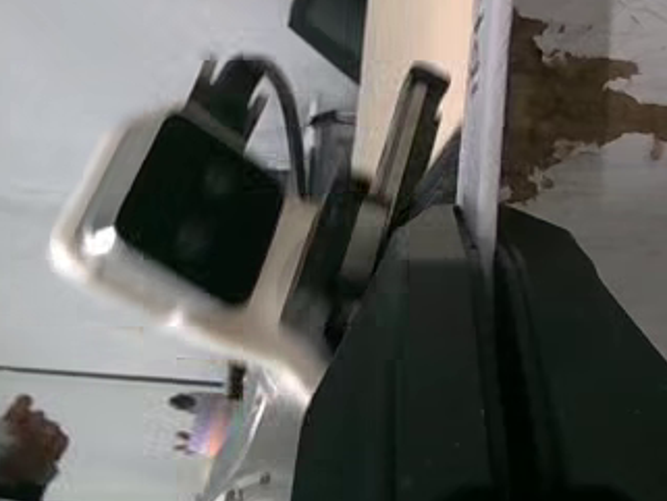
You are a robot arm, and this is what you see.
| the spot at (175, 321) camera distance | 8 in |
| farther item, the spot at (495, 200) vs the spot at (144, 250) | the spot at (144, 250) |
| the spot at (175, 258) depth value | 8 in |
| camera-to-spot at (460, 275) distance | 3 in |
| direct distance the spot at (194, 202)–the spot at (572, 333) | 5 in |
